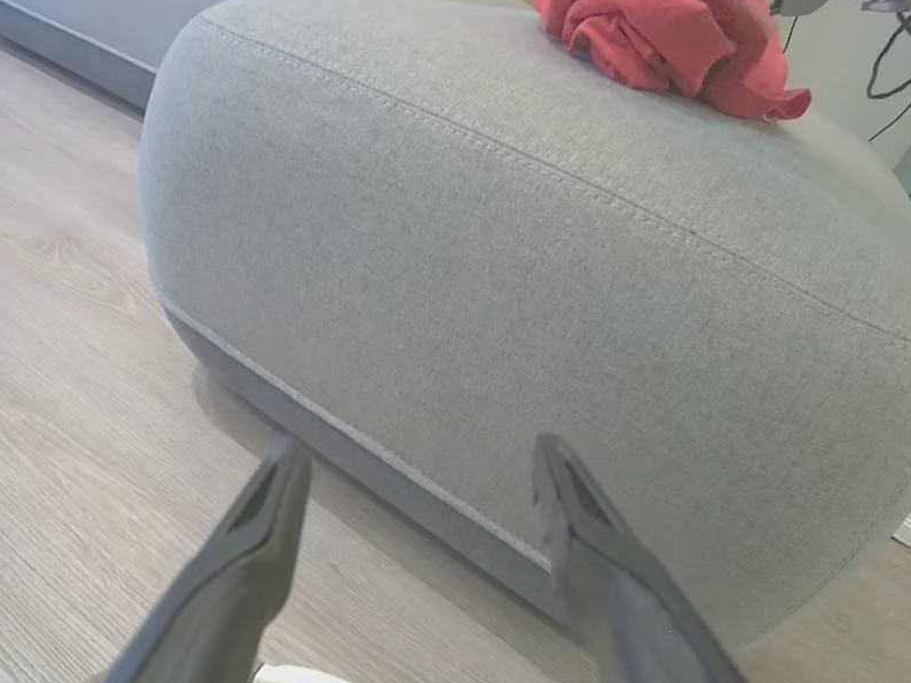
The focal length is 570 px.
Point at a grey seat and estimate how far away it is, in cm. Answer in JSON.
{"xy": [569, 275], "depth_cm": 28.3}
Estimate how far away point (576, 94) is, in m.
0.317
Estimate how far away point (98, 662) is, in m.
0.367
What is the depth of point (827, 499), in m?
0.271
